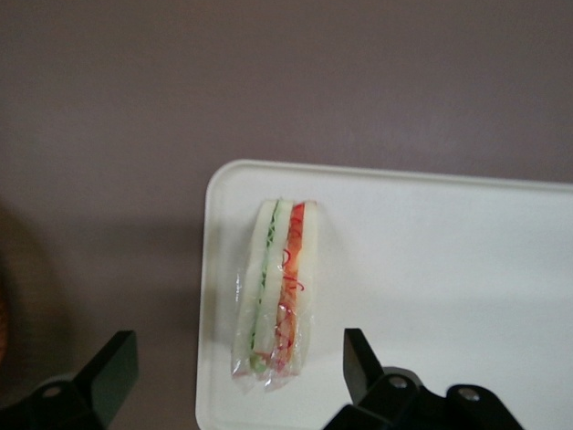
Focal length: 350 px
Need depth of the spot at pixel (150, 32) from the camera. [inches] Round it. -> Roughly 12 inches from the viewpoint.
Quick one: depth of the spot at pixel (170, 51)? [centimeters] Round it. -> The camera is 32 centimeters from the spot at pixel (170, 51).
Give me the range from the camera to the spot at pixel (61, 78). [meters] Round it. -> The spot at pixel (61, 78) sits about 0.32 meters away.
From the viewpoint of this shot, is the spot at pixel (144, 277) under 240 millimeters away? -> no
